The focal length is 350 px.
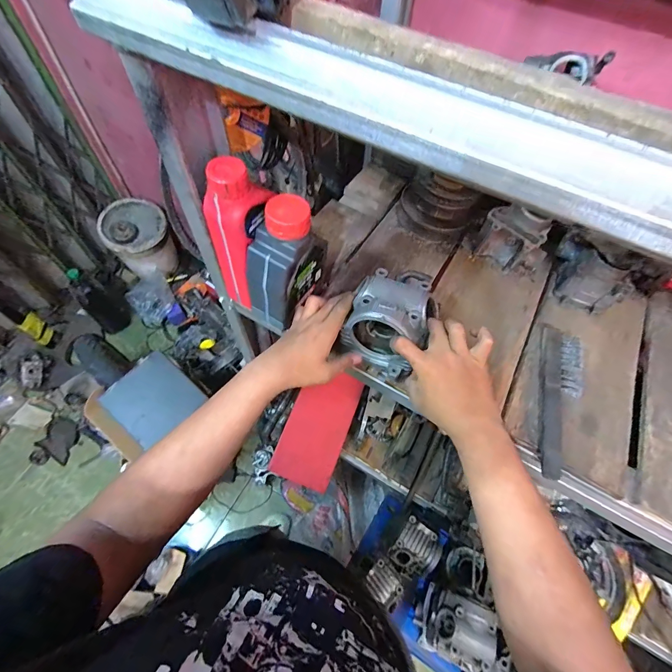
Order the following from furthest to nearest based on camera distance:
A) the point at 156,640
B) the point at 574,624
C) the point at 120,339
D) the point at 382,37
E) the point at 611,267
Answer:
1. the point at 120,339
2. the point at 611,267
3. the point at 574,624
4. the point at 156,640
5. the point at 382,37

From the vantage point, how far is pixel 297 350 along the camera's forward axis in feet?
1.489

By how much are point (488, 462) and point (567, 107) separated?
0.318m

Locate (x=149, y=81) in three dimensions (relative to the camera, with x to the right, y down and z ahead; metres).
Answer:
(-0.164, -0.224, 0.306)

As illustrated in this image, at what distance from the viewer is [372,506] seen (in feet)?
3.719

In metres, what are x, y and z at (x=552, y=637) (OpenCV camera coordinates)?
(0.183, 0.254, 0.295)

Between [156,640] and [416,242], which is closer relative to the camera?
[156,640]

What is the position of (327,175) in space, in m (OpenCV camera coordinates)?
(-0.022, -0.406, 0.880)

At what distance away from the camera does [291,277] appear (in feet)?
1.466

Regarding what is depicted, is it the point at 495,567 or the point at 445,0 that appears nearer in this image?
the point at 495,567

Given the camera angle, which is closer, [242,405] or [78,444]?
[242,405]

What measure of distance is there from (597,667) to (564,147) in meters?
0.389

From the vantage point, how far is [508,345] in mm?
556

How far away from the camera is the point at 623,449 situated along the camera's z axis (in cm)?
48.8

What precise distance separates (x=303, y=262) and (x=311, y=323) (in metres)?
0.081

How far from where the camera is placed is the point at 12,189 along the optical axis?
131.0 centimetres

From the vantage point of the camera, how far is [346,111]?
214mm

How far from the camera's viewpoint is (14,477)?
4.525 feet

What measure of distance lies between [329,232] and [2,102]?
4.084ft

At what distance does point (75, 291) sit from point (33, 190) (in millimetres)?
418

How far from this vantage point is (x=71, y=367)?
1.549 metres

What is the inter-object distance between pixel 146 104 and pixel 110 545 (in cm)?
42.7

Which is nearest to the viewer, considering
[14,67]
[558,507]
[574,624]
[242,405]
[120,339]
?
[574,624]
